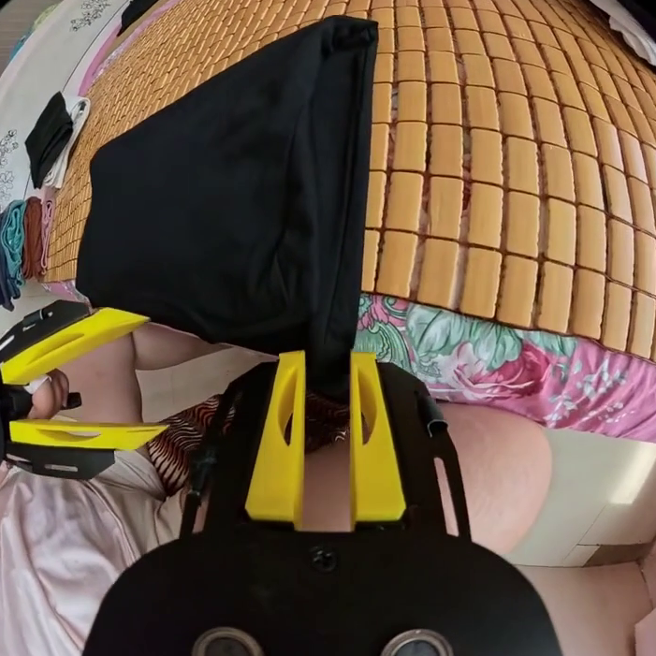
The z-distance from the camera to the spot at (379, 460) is 7 centimetres.
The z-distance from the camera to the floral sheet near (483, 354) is 13 centimetres.
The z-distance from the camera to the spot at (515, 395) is 13 centimetres.
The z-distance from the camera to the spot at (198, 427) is 36 centimetres.
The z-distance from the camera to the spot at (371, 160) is 14 centimetres.
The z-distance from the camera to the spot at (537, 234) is 11 centimetres.
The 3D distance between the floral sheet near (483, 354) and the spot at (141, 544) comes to 37 centimetres.
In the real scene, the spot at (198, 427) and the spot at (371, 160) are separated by 40 centimetres, point to point.
